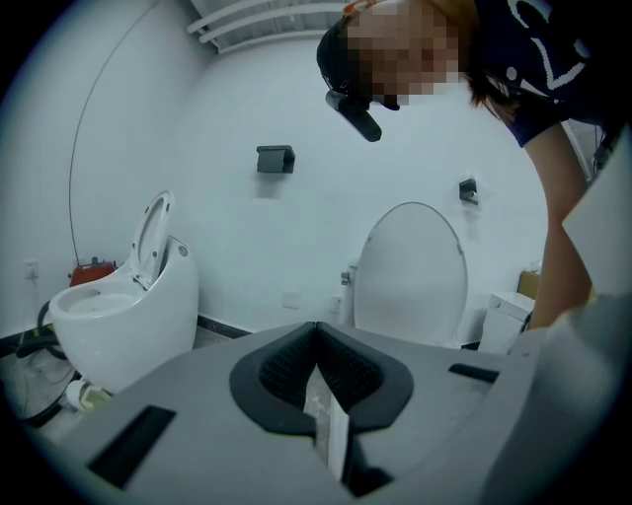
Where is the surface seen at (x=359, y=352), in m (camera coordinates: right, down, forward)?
(0.022, 0.053, 0.066)

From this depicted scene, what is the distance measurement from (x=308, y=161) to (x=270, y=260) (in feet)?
1.907

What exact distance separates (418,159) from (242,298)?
131.6 centimetres

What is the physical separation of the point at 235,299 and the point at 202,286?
0.270m

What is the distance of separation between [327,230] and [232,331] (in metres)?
0.866

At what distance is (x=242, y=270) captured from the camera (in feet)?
2.613

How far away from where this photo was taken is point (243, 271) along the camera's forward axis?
2.612 feet

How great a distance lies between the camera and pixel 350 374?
0.070m

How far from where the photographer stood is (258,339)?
79 millimetres

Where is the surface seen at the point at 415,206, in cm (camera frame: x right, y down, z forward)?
(31.4, -14.0, 41.3)

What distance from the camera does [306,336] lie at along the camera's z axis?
95 mm

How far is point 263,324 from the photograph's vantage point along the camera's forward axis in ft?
2.622

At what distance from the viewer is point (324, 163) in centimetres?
73.1

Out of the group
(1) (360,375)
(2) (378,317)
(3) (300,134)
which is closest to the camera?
(1) (360,375)

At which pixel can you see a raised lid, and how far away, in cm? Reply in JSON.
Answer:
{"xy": [412, 268], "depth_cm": 38.9}

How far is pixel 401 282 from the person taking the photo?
0.386 metres

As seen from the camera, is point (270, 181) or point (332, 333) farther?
point (270, 181)

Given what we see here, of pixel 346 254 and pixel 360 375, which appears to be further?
pixel 346 254
